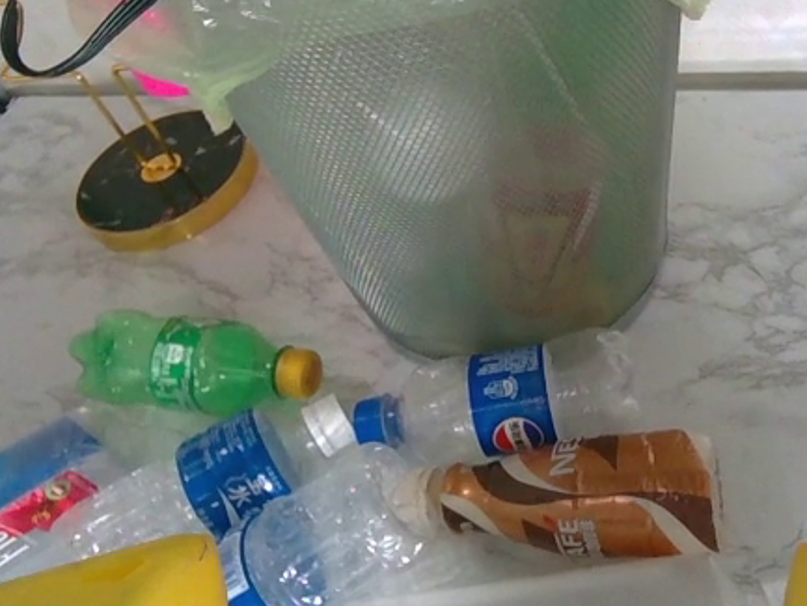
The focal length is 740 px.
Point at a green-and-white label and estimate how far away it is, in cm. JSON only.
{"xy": [176, 345], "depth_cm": 43.6}
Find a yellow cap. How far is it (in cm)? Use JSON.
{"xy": [300, 368], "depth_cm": 43.5}
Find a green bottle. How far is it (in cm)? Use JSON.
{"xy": [217, 368], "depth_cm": 43.1}
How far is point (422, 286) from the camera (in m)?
0.379
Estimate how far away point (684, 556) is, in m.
0.323
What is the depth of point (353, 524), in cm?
33.5
